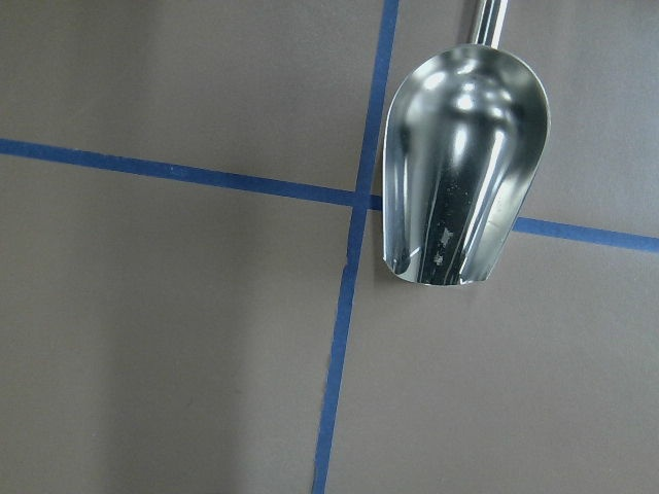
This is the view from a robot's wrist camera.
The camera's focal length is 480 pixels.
> Estimate the distance from the camera to point (512, 354).
Looks like 33cm.
> What is the depth value of point (75, 328)?
Around 31cm.
> Find the depth of point (206, 280).
Its depth is about 31cm.
> If I drew a straight line from point (578, 433) to point (512, 354), how long would it be?
Around 7cm.
> What depth does the camera see point (577, 183) at?
Estimated at 33cm.
